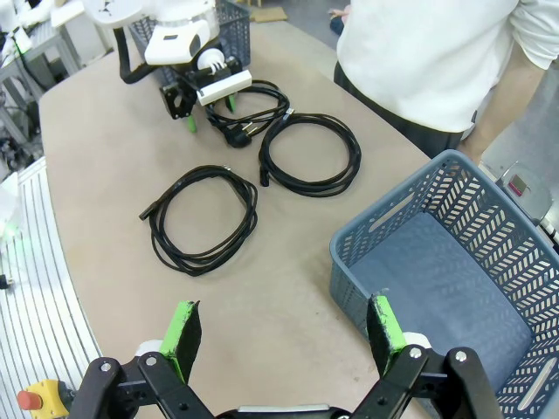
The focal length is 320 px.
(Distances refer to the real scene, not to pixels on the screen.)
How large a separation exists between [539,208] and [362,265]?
109.1cm

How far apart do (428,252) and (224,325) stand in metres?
0.296

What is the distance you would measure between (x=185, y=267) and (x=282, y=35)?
8.872 ft

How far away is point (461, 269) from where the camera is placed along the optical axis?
39.7 cm

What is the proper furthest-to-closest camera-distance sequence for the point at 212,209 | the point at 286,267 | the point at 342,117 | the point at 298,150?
the point at 342,117
the point at 298,150
the point at 212,209
the point at 286,267

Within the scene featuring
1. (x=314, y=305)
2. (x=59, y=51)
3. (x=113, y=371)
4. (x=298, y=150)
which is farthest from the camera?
(x=59, y=51)

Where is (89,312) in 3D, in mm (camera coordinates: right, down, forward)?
(-277, 140, 388)

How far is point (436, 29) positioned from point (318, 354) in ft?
1.602

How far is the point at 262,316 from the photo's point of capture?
384 mm

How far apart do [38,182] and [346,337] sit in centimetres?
86.6

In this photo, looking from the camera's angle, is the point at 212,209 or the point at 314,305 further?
the point at 212,209

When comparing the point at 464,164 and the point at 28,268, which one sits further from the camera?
the point at 28,268

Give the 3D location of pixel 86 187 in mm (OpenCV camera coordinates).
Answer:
(-352, -52, 499)

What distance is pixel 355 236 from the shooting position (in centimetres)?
32.8

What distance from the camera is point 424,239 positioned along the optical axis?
1.392 ft

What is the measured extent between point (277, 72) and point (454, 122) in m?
0.377

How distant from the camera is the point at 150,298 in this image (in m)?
0.398

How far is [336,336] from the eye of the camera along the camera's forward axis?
367mm

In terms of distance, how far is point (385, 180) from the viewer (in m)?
0.481

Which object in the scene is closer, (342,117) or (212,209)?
(212,209)

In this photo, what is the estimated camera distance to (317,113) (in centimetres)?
53.7

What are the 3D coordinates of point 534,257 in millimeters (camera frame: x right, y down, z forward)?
(316, 51, 299)

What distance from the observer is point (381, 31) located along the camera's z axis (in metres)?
0.448
